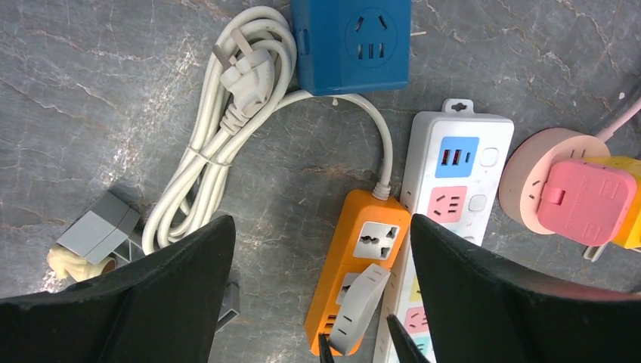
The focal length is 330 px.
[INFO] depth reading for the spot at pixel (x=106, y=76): 21cm
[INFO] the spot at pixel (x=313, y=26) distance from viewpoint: 18cm
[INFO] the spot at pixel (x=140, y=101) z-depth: 22cm
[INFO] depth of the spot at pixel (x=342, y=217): 28cm
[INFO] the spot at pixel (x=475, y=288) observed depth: 9cm
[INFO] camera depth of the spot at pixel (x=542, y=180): 29cm
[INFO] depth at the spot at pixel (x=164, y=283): 8cm
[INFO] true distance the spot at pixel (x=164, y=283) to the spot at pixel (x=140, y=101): 18cm
